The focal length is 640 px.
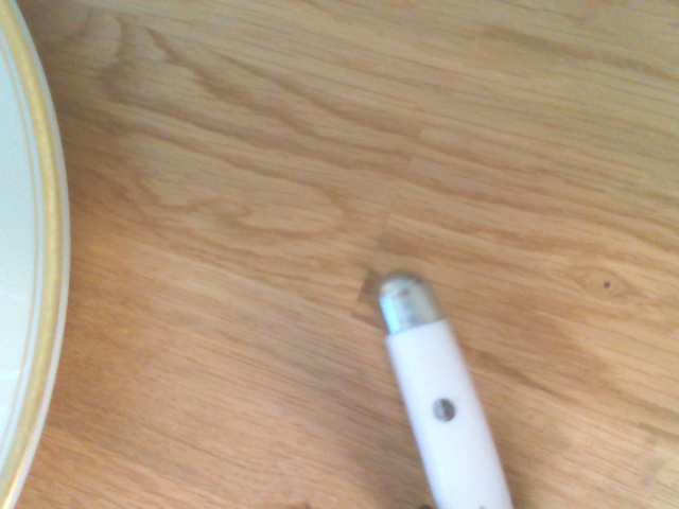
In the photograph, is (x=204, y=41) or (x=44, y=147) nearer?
(x=44, y=147)

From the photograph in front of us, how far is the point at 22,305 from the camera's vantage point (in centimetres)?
13.6

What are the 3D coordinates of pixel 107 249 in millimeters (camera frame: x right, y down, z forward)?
(-58, 0, 162)

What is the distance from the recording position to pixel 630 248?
0.507 ft

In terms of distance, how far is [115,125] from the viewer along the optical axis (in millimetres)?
164

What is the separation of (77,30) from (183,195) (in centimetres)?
5.1

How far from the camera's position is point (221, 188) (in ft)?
0.53

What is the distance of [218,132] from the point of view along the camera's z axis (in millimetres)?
163

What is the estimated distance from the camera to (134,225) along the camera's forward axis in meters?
0.16

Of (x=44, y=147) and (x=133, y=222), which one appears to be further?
(x=133, y=222)

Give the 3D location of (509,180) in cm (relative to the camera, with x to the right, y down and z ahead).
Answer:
(4.1, -1.7, 15.8)

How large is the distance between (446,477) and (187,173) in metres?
0.10

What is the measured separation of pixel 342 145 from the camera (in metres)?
0.16

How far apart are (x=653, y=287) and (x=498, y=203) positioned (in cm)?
4.1

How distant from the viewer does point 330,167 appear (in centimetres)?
16.1

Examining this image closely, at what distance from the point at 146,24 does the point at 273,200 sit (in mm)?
56

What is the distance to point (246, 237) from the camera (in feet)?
0.53

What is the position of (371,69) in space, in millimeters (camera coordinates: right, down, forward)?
(8, -45, 162)

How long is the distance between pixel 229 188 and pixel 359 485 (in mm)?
79
